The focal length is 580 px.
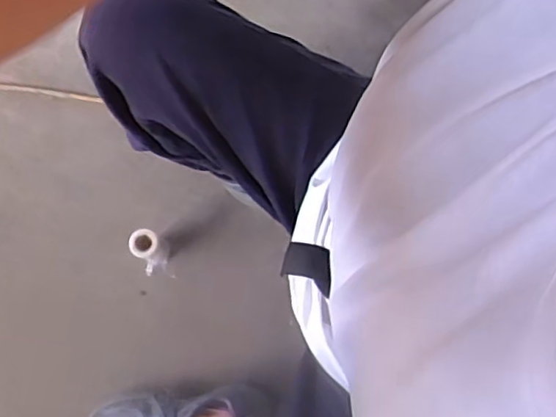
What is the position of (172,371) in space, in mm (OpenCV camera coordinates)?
(-163, 252, 906)

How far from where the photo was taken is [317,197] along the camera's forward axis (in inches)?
20.44

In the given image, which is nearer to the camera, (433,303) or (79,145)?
(433,303)

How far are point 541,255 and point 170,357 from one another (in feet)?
2.592

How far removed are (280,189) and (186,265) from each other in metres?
0.377

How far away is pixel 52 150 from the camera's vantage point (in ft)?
3.220

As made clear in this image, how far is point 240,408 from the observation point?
32.73 inches

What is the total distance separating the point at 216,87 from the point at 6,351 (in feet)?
2.161

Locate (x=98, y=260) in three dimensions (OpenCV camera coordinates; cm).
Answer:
(-28.0, 8.1, 91.0)

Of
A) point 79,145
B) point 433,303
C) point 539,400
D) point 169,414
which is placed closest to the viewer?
point 539,400

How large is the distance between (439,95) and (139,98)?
361 millimetres

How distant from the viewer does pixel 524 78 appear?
20.3 cm

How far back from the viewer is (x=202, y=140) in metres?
0.545

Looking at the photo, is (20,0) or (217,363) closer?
(20,0)

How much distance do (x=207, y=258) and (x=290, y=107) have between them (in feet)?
1.372

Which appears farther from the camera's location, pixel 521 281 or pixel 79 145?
pixel 79 145

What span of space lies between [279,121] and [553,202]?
0.368 meters

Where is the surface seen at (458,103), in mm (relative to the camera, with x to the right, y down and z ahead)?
(70, -41, 227)

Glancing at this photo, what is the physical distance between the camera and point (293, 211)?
1.939 feet

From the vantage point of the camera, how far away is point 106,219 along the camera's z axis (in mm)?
899

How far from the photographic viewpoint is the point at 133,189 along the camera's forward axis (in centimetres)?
92.8

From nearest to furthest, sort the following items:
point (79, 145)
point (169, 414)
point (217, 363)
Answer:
point (169, 414) < point (217, 363) < point (79, 145)

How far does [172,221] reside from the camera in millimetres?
906
